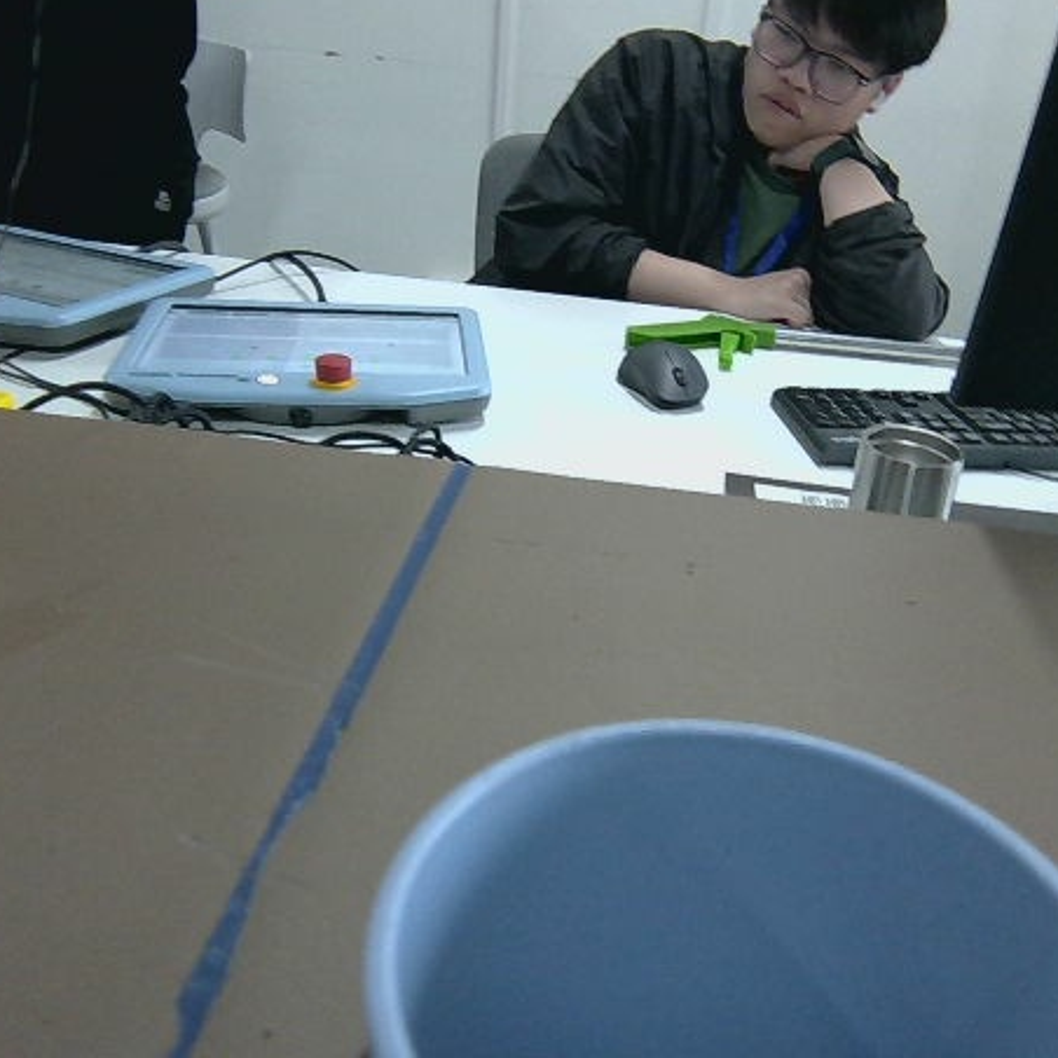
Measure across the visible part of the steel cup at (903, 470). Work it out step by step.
True span ≈ 6.7 cm
Edge pixels: (854, 463), (959, 478)
Apparent span = sqrt((959 - 854)^2 + (478 - 463)^2) = 106 px
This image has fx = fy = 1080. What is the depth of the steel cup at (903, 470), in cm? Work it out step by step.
Depth = focal length * true span / apparent span = 1080 * 6.7 / 106 = 68.3 cm
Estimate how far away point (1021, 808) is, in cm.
44.1
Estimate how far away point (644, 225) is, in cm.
117.5
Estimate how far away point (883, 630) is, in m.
0.545
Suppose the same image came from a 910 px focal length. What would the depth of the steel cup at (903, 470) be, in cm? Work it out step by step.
Depth = focal length * true span / apparent span = 910 * 6.7 / 106 = 57.5 cm
